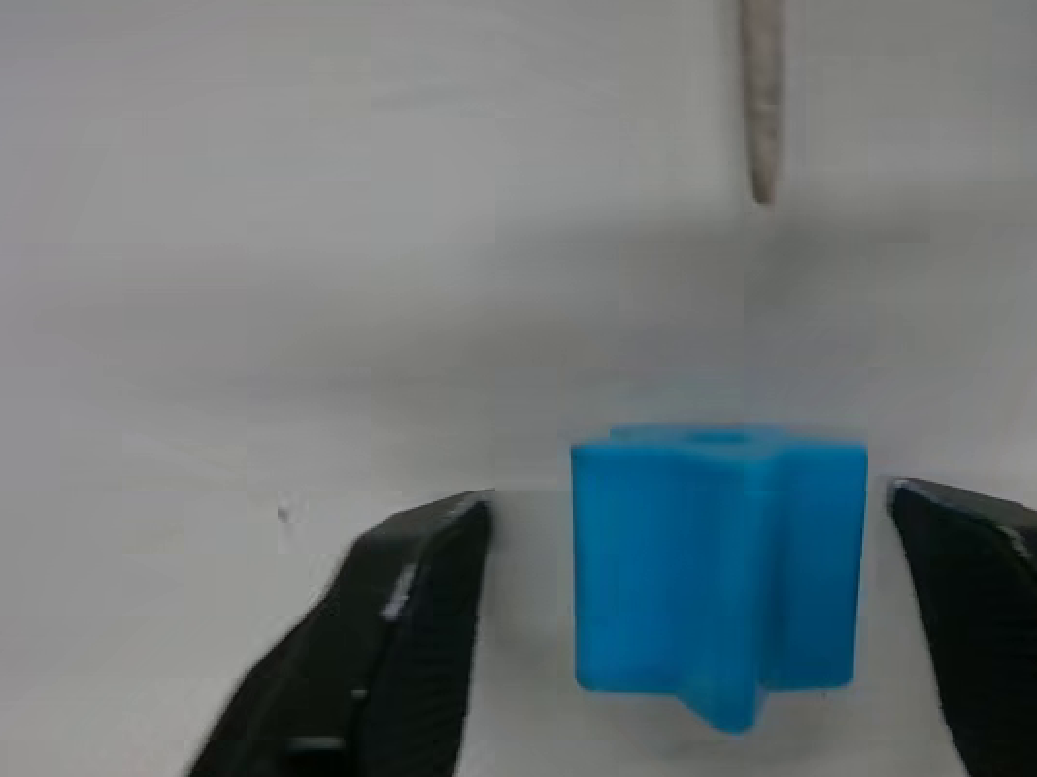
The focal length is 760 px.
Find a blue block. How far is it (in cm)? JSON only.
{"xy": [717, 533], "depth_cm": 8.1}
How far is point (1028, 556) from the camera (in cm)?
7.4
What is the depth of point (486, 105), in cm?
9.4
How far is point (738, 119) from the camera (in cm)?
9.3
